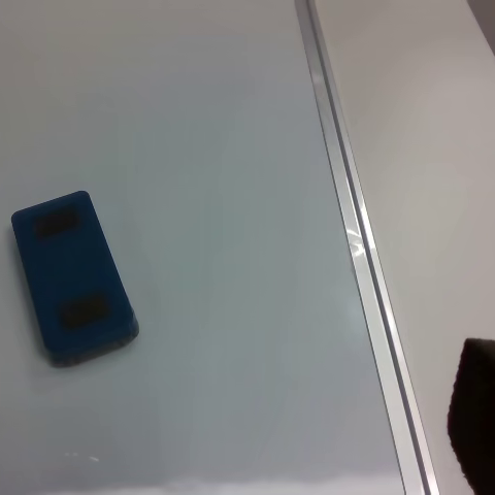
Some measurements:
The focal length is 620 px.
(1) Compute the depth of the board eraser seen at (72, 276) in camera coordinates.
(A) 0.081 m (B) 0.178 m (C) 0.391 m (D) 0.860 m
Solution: (C)
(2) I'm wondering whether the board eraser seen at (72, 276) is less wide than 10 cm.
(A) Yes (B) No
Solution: (A)
